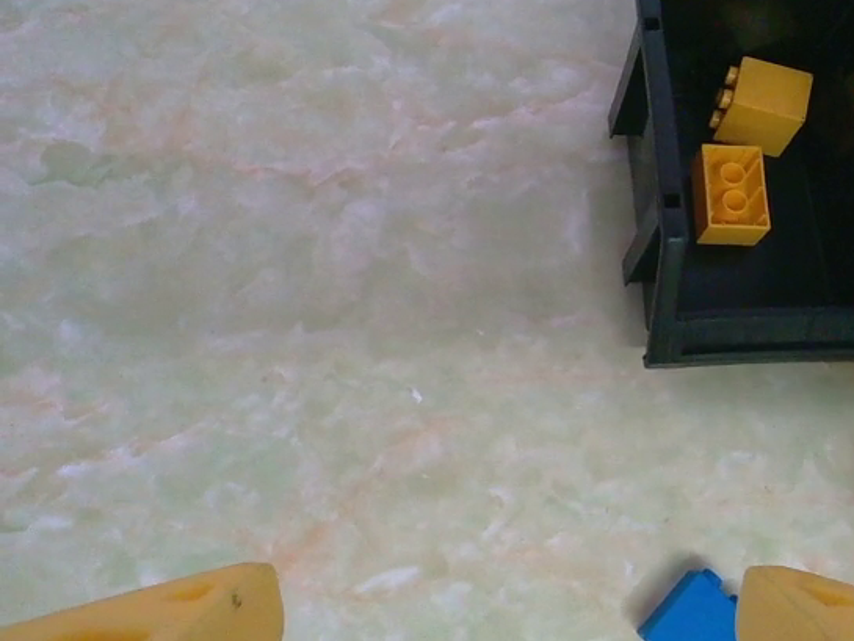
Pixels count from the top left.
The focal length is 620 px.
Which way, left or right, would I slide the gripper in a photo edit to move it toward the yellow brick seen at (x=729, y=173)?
Right.
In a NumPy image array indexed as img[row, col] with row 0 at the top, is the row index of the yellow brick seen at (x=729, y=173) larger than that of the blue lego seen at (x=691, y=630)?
No.
